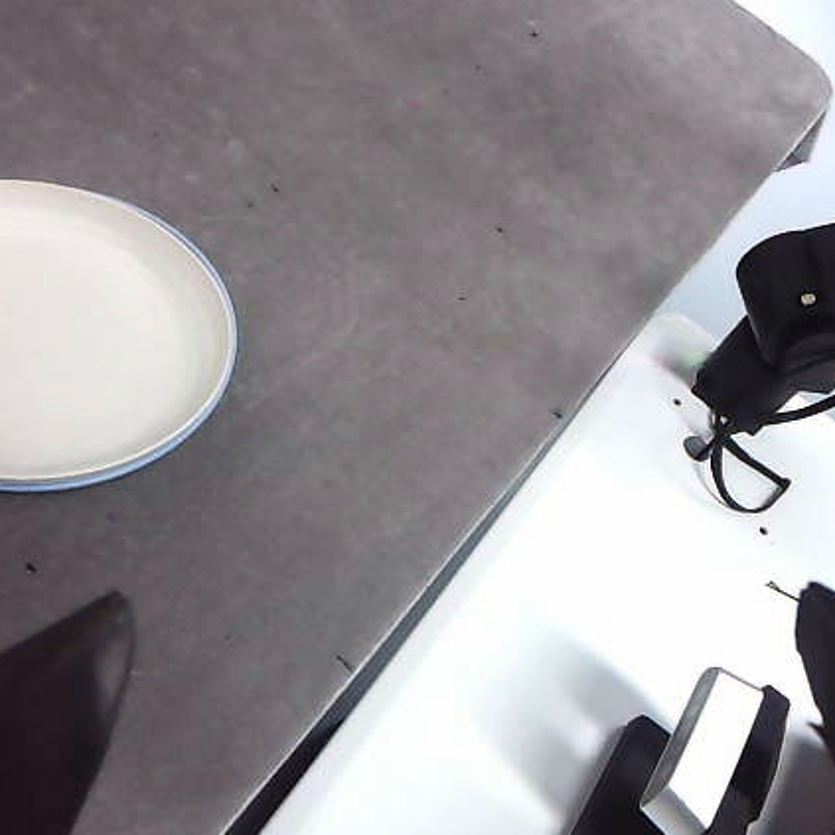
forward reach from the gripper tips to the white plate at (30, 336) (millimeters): 371
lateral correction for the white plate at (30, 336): left
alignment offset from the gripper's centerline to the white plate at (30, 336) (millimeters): 242 to the left, 71 down
